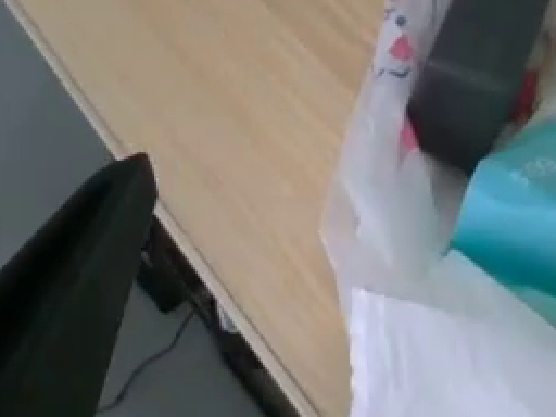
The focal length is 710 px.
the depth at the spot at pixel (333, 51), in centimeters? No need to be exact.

33 centimeters from the camera.

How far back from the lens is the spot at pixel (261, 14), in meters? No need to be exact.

0.35 meters.

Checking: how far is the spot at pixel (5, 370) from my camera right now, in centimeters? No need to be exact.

Depth: 8 centimeters.

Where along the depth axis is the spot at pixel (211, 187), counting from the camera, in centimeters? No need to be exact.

About 30 centimeters.

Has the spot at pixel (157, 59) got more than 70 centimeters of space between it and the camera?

no

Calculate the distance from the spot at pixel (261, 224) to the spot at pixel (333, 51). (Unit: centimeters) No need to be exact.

roughly 9 centimeters

